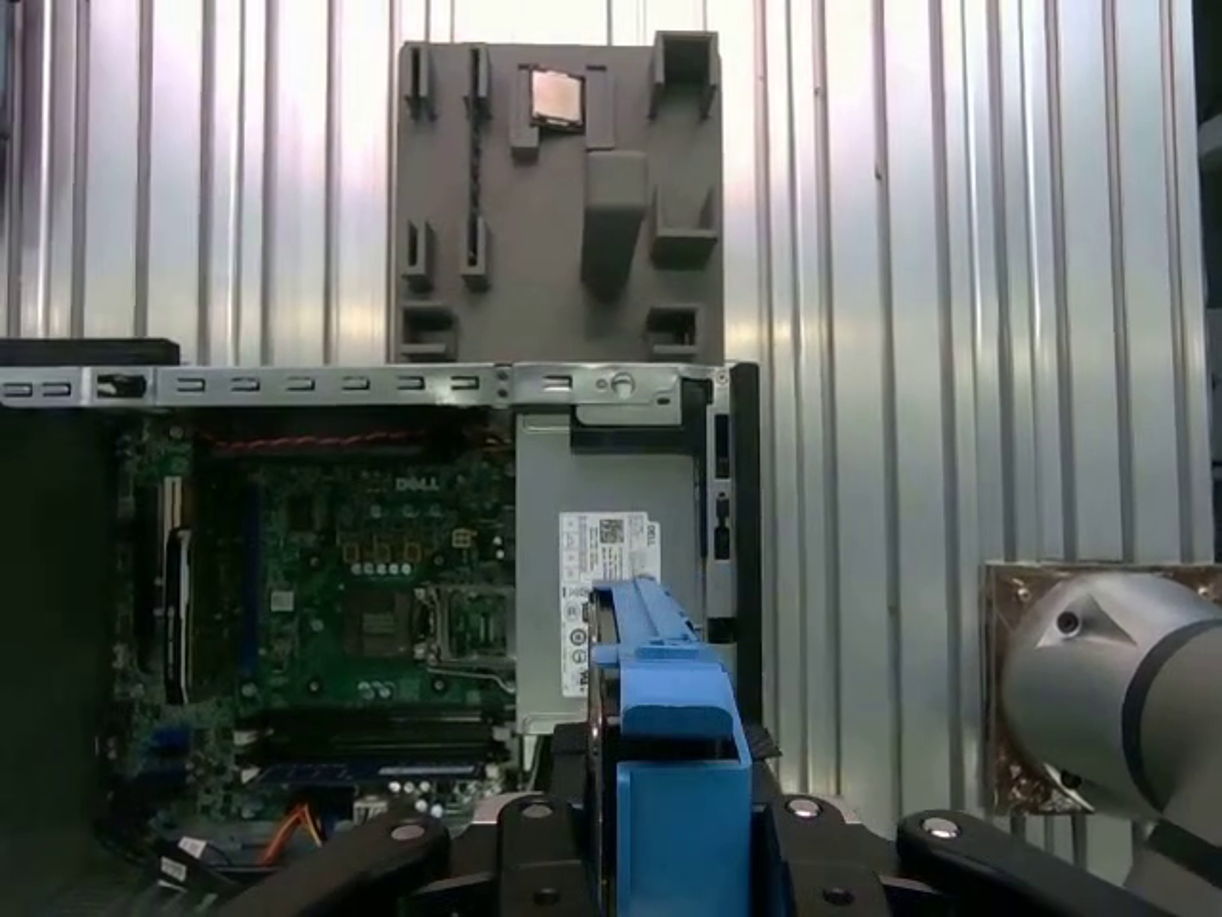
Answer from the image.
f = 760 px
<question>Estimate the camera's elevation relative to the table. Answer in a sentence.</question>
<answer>The camera is at 19.0 in.</answer>
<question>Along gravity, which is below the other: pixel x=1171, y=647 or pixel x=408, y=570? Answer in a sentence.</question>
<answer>Pixel x=408, y=570 is lower.</answer>
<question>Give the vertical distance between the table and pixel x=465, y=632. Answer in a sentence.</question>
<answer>It's 0.7 in up.</answer>
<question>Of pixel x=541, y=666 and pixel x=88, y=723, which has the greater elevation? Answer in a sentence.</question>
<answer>It's pixel x=541, y=666.</answer>
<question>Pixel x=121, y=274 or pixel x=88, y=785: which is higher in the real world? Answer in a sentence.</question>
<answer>It's pixel x=88, y=785.</answer>
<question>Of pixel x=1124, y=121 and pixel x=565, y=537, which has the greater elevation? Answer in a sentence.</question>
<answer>It's pixel x=565, y=537.</answer>
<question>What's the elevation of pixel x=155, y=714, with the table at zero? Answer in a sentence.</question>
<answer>Its height is 0.8 in.</answer>
